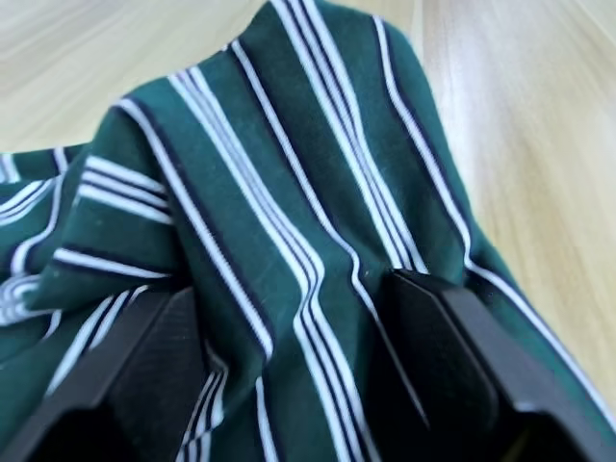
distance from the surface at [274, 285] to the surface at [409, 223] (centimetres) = 5.3
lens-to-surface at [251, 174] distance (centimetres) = 8.9
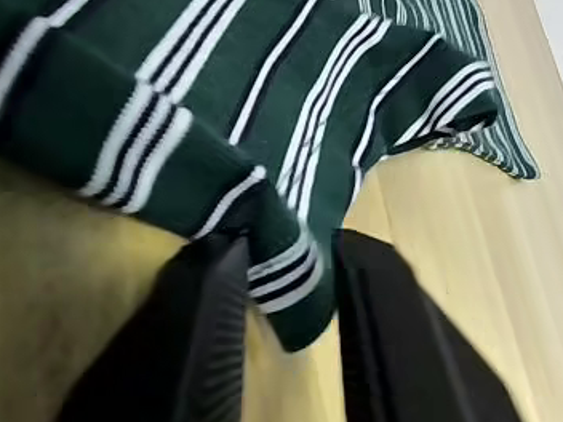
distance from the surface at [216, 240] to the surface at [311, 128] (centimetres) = 5.8
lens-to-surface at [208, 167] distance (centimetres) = 9.9
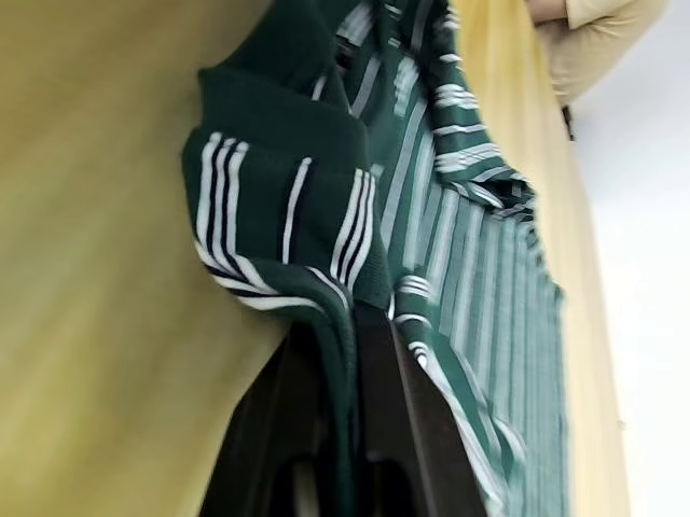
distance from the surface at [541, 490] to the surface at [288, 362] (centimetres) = 26.1
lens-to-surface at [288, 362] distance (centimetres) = 6.7
